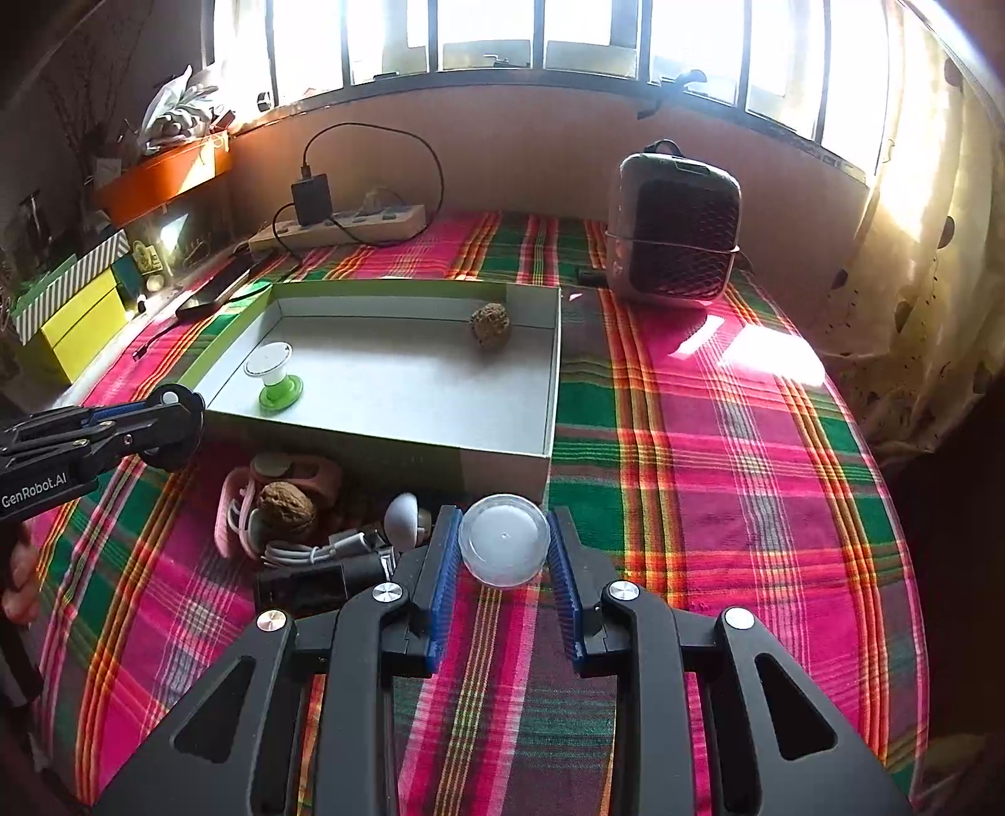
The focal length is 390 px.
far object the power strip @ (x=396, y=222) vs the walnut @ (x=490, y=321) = The power strip.
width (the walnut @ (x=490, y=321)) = 26 mm.
